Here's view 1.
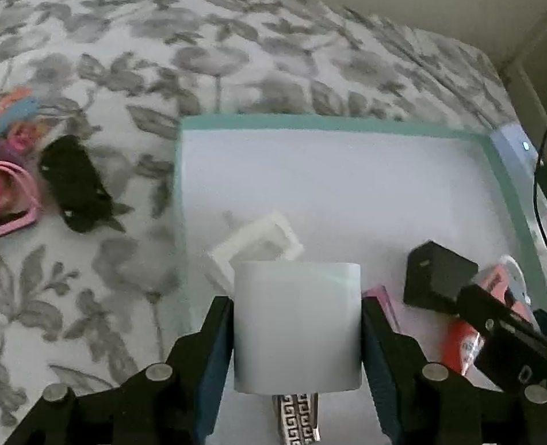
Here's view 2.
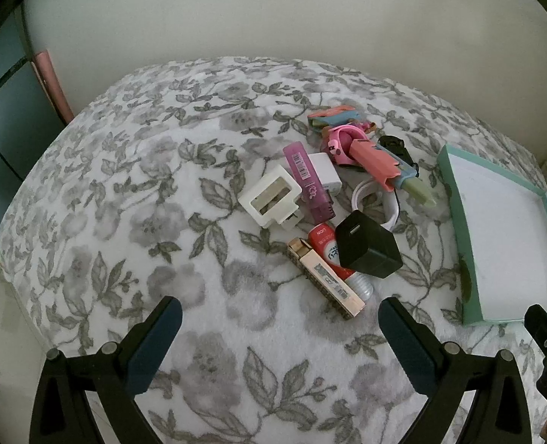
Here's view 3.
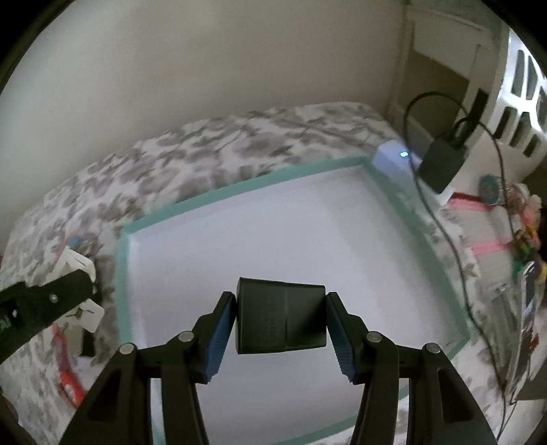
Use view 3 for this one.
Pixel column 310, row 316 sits 11 cm from the camera.
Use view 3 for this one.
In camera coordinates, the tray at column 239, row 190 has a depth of 21 cm.
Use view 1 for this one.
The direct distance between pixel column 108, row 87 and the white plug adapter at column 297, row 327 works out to 26 cm.
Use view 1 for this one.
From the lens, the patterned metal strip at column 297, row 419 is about 18 cm away.
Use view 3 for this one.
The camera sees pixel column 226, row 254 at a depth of 20 cm.
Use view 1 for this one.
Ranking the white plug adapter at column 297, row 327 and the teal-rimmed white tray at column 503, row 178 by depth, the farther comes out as the teal-rimmed white tray.
